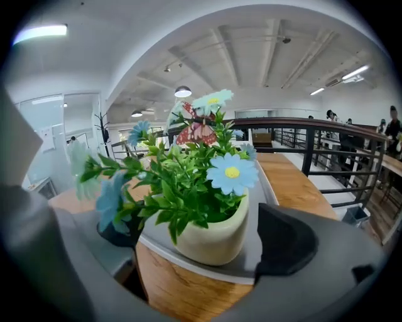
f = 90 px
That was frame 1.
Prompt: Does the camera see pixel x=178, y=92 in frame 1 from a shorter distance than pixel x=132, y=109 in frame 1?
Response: Yes

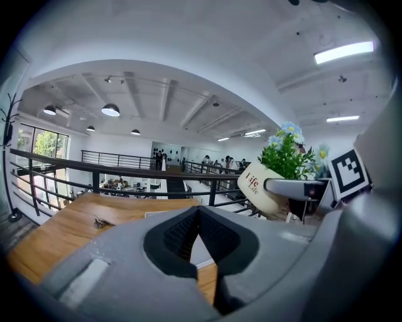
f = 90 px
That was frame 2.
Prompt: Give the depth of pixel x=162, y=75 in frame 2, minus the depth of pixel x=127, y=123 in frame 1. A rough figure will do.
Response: -12 ft

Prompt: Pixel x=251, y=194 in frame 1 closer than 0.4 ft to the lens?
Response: No

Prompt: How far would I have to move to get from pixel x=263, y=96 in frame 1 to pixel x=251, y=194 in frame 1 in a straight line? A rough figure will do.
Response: 23 ft

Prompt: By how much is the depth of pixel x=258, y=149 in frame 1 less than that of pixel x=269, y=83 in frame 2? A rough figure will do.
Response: 3 ft

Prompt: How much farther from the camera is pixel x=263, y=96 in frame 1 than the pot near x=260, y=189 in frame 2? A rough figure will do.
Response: 15 ft

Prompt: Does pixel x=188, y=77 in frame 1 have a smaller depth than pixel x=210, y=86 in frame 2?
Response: No

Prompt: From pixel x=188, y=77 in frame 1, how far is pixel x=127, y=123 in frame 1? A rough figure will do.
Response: 14 ft

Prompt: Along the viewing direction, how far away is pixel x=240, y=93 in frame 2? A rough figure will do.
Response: 4 ft

